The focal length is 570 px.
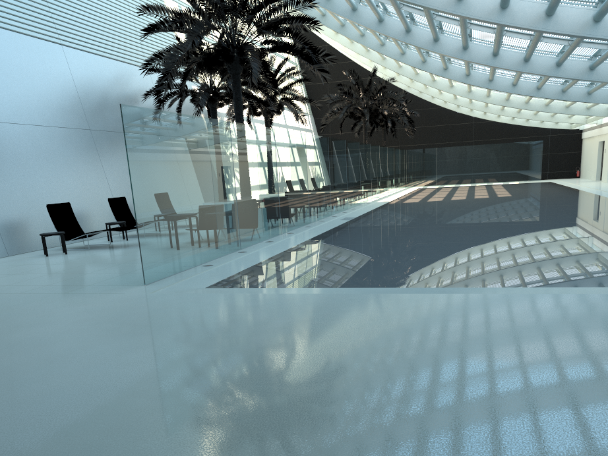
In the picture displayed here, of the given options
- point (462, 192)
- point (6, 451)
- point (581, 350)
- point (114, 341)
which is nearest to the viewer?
point (6, 451)

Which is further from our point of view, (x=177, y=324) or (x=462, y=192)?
(x=462, y=192)

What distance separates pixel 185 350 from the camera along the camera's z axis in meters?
5.30

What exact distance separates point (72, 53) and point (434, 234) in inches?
505

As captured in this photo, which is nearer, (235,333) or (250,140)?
(235,333)

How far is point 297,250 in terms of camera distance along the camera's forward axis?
12.4 metres

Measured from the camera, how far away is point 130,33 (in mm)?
22937

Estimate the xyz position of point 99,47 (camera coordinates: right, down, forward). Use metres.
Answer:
(-6.84, -5.90, 20.64)

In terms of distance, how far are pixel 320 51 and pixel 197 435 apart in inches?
563

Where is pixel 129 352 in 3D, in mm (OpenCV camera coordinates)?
(-1658, 1175, 5341)

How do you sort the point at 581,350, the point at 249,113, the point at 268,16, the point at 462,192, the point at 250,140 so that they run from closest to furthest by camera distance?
1. the point at 581,350
2. the point at 250,140
3. the point at 268,16
4. the point at 249,113
5. the point at 462,192

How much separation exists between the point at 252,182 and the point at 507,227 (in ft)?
20.8

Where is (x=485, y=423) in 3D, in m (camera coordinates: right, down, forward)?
(1.12, 1.19, 3.38)

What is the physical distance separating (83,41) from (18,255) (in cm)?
867

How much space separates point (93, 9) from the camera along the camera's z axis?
68.9 ft

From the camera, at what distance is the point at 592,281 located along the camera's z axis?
7.51 m

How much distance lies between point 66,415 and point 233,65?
12986mm

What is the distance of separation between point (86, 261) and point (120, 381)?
27.1 ft

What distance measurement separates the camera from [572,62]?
18.7m

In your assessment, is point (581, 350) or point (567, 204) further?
point (567, 204)

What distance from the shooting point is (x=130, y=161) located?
28.9 feet

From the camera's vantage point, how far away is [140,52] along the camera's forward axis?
915 inches

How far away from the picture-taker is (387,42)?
26061 millimetres
